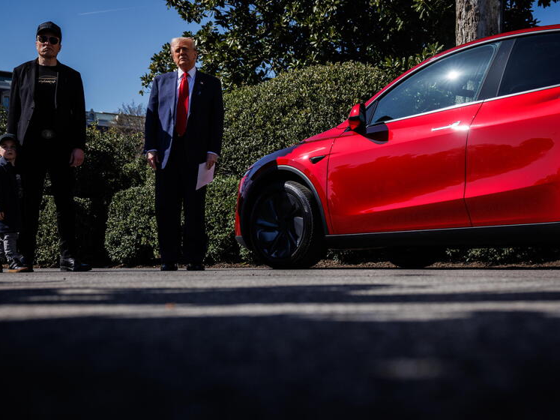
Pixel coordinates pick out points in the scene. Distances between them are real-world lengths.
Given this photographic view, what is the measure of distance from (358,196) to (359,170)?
21 cm

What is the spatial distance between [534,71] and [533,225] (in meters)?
1.12

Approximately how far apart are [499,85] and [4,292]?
355 centimetres

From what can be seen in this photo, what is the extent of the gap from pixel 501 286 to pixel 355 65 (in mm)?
6986

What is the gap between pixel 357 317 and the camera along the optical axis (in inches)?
87.6

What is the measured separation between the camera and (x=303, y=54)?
1453 cm

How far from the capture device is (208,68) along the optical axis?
49.0 feet

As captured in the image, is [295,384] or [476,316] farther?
[476,316]

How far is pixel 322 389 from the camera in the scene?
132 centimetres

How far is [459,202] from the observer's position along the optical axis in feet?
15.7

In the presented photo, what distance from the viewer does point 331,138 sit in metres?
5.83

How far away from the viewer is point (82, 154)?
6.37 metres

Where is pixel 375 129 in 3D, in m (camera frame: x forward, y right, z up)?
(5.46, 0.77, 0.65)

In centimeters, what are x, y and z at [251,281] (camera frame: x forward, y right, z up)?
(391, -16, -41)

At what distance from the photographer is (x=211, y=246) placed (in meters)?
8.66

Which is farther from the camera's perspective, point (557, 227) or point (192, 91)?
point (192, 91)

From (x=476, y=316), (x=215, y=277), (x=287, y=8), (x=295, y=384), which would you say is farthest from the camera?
(x=287, y=8)

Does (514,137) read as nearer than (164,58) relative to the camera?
Yes

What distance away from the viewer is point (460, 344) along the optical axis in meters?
1.74

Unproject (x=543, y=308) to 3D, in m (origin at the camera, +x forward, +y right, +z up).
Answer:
(2.33, 0.91, -0.34)

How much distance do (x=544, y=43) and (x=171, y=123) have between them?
323 centimetres

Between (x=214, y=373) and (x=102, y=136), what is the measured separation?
39.1 feet

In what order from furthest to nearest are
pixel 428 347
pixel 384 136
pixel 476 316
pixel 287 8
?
pixel 287 8, pixel 384 136, pixel 476 316, pixel 428 347
